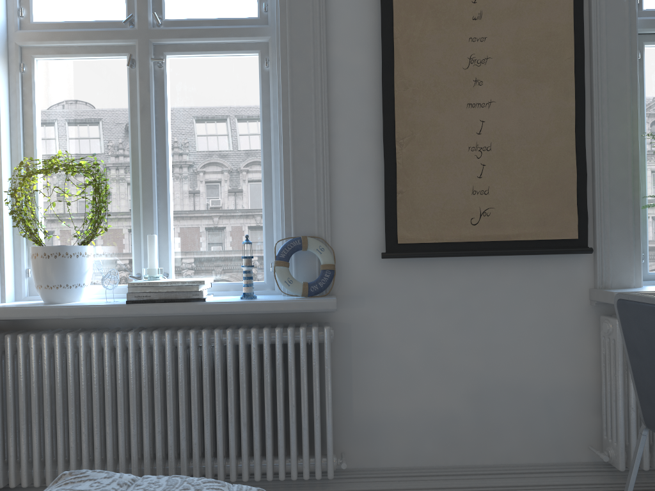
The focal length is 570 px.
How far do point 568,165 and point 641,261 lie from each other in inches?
18.6

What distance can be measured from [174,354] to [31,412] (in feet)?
1.75

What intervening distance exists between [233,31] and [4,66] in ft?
2.90

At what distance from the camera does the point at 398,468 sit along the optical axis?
2152 mm

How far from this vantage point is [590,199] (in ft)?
7.08

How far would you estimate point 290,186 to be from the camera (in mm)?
2131

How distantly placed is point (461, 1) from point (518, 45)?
0.27 m

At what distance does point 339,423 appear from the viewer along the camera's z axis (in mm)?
2155

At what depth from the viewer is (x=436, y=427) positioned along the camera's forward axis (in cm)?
216

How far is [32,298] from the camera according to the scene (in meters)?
2.22

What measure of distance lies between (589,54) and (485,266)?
0.90 meters

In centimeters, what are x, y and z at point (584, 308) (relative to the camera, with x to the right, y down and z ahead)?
(98, 20, 216)

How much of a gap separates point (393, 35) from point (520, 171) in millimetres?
693

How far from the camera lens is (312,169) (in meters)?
2.13

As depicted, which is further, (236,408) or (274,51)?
(274,51)

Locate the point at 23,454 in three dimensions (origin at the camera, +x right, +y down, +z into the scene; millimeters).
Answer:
(-1073, 702, 2001)

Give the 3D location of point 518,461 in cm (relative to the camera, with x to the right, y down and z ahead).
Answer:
(73, 78, 216)

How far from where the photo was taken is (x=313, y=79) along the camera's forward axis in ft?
6.96

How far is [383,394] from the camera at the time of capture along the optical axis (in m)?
2.16

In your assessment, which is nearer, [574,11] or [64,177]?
[574,11]
